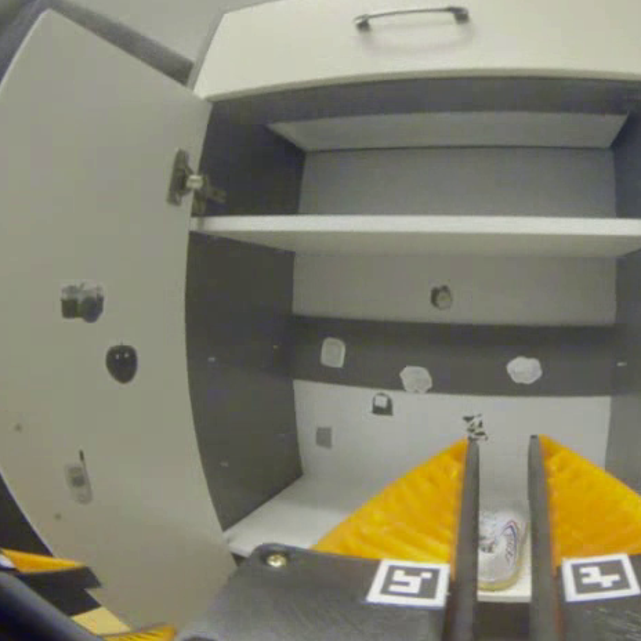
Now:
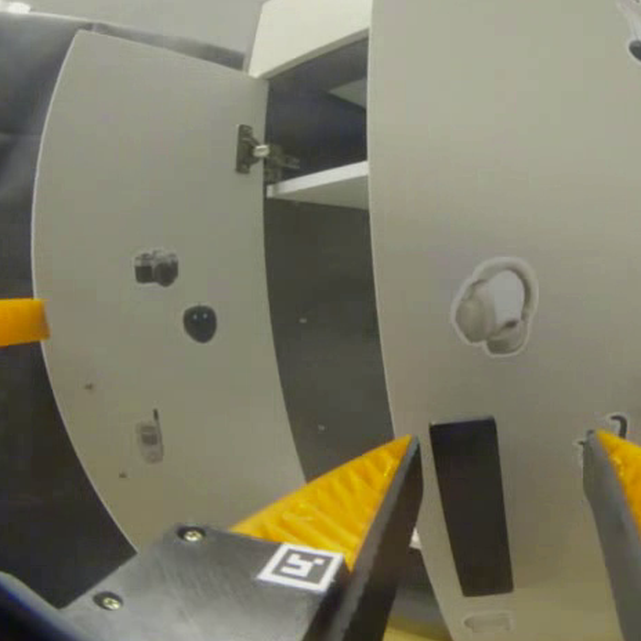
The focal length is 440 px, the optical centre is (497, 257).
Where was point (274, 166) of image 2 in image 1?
[202, 198]
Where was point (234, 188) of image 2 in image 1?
[163, 218]
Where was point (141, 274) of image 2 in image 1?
[67, 308]
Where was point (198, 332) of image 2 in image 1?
[119, 372]
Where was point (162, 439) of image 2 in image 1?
[89, 481]
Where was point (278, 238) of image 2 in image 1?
[198, 274]
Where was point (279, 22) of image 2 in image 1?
[244, 41]
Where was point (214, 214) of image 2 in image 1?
[144, 245]
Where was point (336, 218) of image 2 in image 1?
[250, 255]
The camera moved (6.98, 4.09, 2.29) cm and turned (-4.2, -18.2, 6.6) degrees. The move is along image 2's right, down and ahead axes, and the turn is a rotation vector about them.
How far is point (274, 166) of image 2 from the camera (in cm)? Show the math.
Match in image 1: (202, 198)
Lens distortion: too large to triangulate
Estimated depth ~ 45.0 cm
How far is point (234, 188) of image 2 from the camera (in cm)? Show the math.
Match in image 1: (163, 218)
Lens distortion: too large to triangulate
Estimated depth ~ 39.9 cm
